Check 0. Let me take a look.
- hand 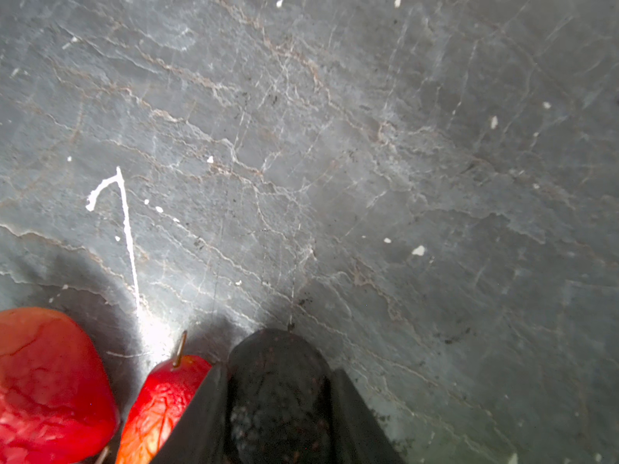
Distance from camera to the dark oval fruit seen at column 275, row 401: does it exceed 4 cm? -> Yes.
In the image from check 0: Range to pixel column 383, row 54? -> 12.7 cm.
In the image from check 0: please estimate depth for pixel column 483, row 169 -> 13.3 cm.
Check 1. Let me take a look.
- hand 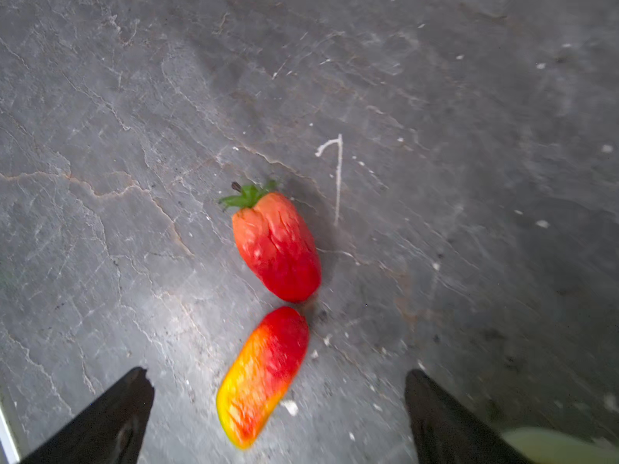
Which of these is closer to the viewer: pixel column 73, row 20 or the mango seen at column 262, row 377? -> The mango seen at column 262, row 377.
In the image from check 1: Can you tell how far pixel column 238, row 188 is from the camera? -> 21.1 cm.
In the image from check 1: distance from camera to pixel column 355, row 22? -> 22.8 cm.
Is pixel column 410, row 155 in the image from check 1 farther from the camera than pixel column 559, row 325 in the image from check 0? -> Yes.
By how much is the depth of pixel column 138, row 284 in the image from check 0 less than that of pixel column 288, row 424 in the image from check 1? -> 7.0 cm.
